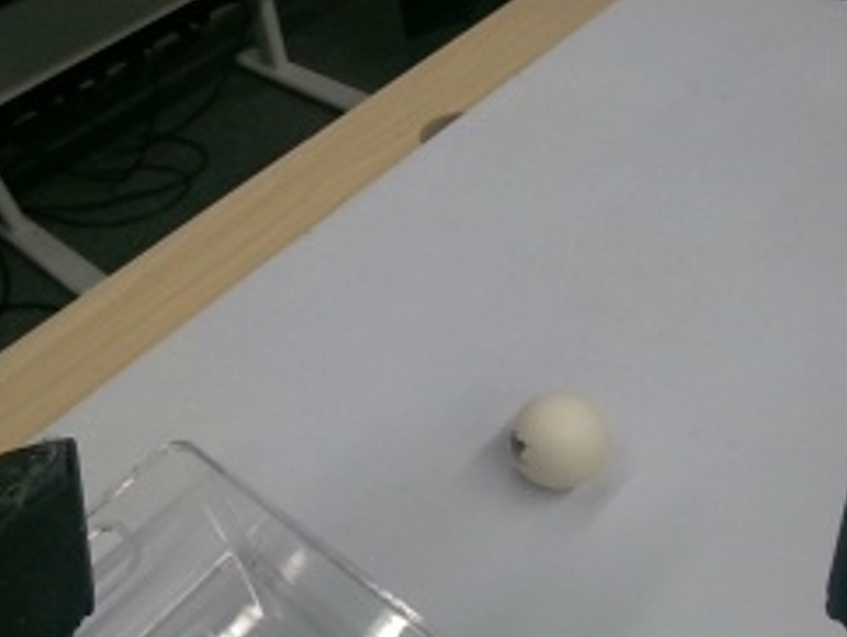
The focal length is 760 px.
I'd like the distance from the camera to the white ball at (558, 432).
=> 30.5 centimeters
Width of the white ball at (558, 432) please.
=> 3.9 centimeters
